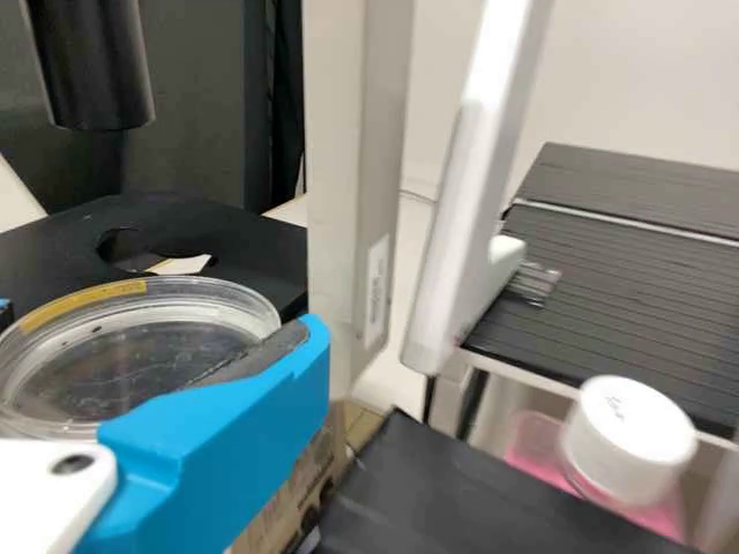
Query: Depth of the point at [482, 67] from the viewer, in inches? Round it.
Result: Around 9in
